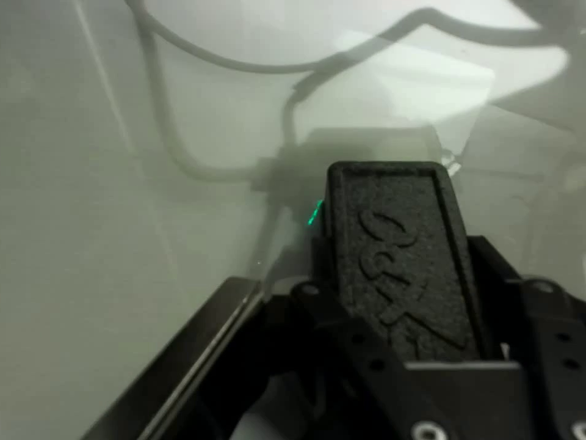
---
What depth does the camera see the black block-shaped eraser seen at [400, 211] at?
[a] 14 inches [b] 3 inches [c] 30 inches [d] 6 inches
d
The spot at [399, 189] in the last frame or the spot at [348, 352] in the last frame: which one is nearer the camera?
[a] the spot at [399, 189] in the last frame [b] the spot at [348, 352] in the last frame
b
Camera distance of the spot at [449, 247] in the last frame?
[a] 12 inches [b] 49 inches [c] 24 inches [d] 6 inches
d
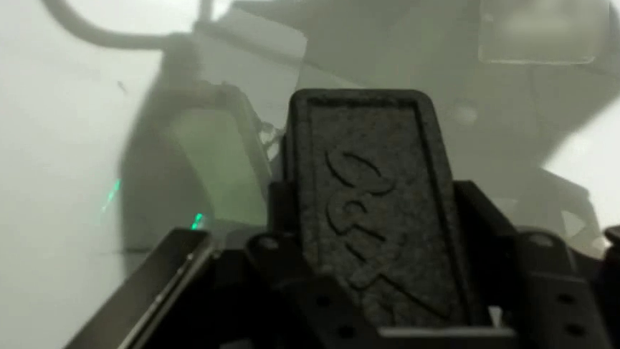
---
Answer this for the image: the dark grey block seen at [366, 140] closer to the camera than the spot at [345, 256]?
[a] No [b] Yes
a
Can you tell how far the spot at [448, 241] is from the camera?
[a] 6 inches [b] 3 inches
a
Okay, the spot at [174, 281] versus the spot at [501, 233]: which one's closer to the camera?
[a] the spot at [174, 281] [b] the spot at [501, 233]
a
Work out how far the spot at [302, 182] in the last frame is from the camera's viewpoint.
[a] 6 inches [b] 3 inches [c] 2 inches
a
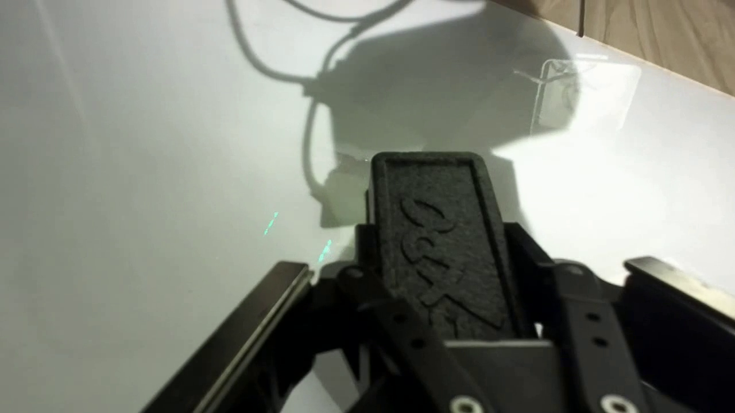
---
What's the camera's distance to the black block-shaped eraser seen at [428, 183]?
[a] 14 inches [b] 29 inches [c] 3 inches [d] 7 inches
d
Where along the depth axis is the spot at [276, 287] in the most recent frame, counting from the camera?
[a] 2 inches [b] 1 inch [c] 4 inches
c
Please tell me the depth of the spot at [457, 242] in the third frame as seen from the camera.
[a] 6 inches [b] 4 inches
a
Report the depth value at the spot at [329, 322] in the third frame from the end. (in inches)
4 inches
